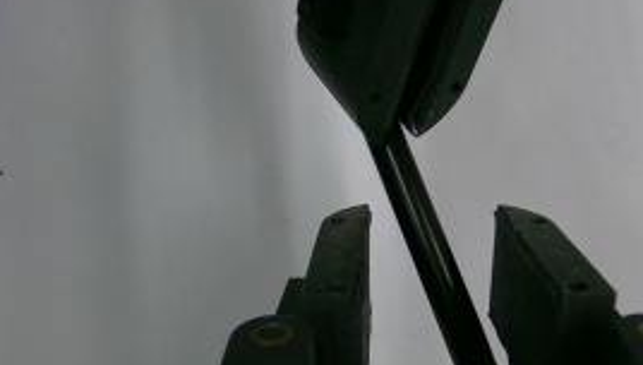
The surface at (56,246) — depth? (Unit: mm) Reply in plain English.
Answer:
The surface at (56,246) is at a depth of 140mm.
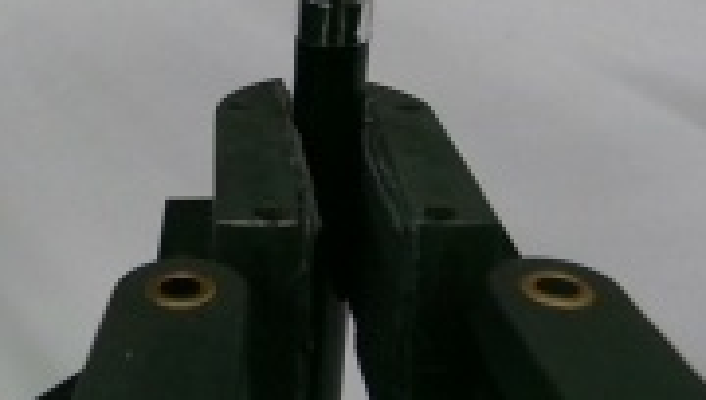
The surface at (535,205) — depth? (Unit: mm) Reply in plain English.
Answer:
The surface at (535,205) is at a depth of 249mm.
